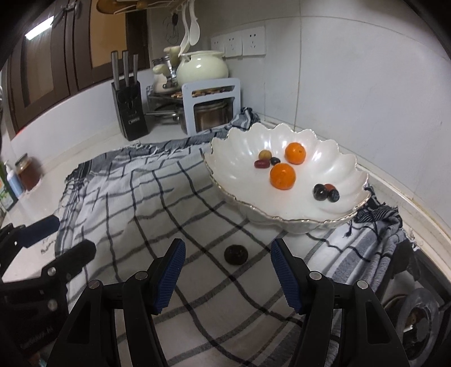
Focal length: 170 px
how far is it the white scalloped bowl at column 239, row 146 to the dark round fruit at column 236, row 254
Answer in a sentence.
My estimate is 0.229 m.
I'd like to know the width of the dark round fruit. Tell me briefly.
Something like 0.029 m.
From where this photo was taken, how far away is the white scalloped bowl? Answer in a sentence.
Its depth is about 0.347 m.
